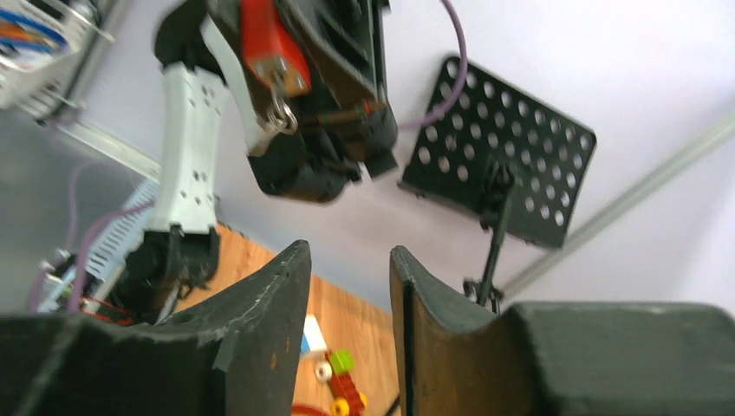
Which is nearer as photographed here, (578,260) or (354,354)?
(354,354)

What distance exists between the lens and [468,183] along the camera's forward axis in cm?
69.7

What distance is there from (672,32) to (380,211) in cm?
65.3

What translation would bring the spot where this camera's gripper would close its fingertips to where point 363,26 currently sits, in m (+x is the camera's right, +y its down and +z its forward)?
(0.006, -0.120, 0.062)

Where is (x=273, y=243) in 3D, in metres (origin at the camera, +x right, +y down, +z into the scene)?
(-0.201, 0.083, 0.829)

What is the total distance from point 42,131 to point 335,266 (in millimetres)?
596

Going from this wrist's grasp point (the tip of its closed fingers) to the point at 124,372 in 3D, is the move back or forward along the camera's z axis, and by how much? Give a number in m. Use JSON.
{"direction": "back", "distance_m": 0.106}

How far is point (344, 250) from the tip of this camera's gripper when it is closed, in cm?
72.1

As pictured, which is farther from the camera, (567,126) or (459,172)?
(567,126)

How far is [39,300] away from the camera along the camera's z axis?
16.33 inches

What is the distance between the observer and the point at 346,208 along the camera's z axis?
81.3 cm

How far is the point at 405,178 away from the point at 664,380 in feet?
2.06

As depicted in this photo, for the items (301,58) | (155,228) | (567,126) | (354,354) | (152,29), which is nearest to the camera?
(301,58)

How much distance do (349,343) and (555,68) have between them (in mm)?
665

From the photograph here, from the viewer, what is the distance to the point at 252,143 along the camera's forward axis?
33.7 cm

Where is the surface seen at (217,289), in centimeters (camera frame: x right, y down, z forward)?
(-23.8, 13.7, 60.5)

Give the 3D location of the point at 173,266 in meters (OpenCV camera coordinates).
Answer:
(-0.211, 0.067, 0.410)

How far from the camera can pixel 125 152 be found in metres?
0.67

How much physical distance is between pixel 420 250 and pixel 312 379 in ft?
1.33

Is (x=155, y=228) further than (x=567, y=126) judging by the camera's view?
No

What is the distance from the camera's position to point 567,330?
0.03 m

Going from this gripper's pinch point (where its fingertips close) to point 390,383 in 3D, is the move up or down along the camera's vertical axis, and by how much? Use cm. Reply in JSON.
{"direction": "down", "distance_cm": 33.2}

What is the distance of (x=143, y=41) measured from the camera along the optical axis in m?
0.60

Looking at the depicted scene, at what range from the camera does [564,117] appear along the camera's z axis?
759mm

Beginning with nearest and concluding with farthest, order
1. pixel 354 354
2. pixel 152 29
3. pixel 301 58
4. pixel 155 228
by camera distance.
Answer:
1. pixel 301 58
2. pixel 155 228
3. pixel 152 29
4. pixel 354 354

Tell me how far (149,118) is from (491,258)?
0.66 metres

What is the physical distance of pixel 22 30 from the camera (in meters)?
0.67
